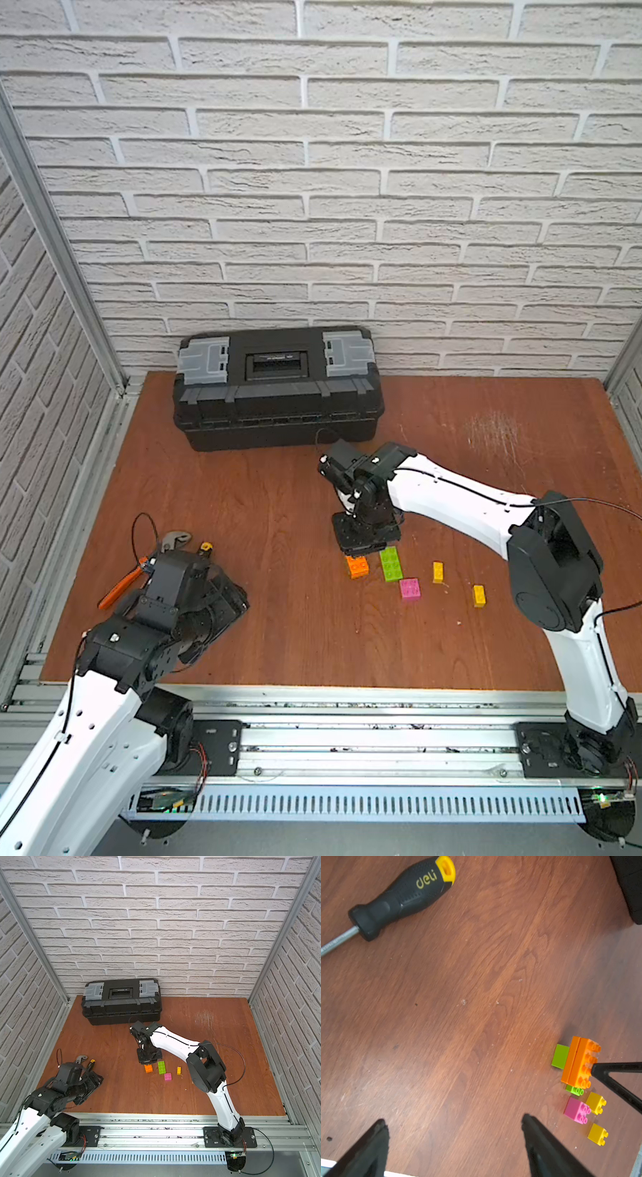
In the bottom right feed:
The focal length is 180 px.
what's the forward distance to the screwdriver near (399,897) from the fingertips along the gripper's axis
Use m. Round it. 0.09
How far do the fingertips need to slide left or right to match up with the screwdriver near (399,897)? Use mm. left by 42
